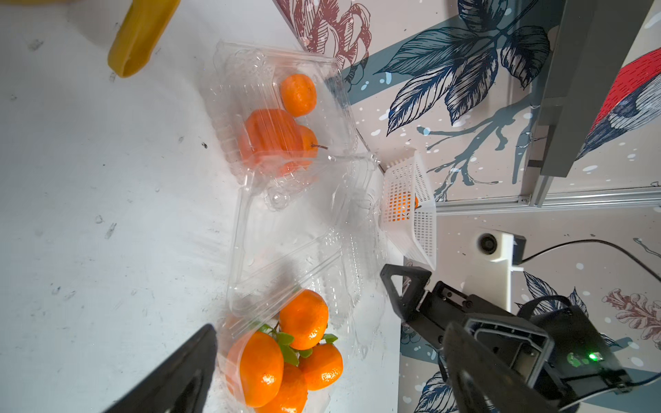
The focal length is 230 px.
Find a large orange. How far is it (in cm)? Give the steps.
Location: (304, 316)
Edges: (289, 303), (321, 338)
Size in the image = √((321 - 289)² + (338 - 303)²) = 47 px
Physical size ≈ 5.6 cm
Distance from the camera = focal length · physical size / size in the image = 230 · 5.6 / 47 = 27.4 cm
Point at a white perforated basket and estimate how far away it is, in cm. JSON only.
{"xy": [407, 224], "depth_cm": 59.6}
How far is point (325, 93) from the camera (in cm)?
46.7
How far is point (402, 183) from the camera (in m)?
0.67
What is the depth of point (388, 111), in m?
0.58
